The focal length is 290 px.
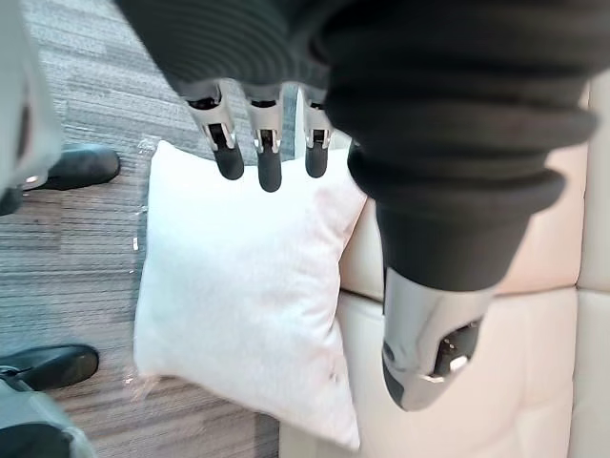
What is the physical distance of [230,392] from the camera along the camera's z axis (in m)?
0.363

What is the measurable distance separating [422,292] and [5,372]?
0.610 meters

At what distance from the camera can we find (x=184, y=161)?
497mm

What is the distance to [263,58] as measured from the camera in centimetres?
6.4

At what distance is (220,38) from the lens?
61 mm

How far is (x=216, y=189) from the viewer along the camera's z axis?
16.00 inches

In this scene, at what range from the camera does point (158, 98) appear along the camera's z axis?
535mm

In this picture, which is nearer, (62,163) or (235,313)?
(235,313)

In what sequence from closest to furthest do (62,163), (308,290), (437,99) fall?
(437,99), (308,290), (62,163)

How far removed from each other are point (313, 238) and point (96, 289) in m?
0.410

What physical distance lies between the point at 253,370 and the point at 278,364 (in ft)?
0.115

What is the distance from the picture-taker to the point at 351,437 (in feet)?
1.199

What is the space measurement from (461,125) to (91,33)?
26.96 inches

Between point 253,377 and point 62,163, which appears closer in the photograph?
point 253,377

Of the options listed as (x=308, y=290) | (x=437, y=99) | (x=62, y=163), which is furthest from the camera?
(x=62, y=163)

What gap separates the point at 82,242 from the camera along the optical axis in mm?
483

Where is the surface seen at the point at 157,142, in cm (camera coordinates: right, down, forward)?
(-28.3, -17.2, 53.2)

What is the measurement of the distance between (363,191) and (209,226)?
0.353 meters

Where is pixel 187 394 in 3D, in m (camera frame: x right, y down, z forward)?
(-0.244, 0.311, 0.567)

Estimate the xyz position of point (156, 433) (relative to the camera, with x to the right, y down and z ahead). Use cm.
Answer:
(-29.2, 37.2, 54.2)

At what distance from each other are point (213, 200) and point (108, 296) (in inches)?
11.20

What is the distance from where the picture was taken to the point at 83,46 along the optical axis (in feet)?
1.598

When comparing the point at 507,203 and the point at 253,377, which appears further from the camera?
the point at 253,377
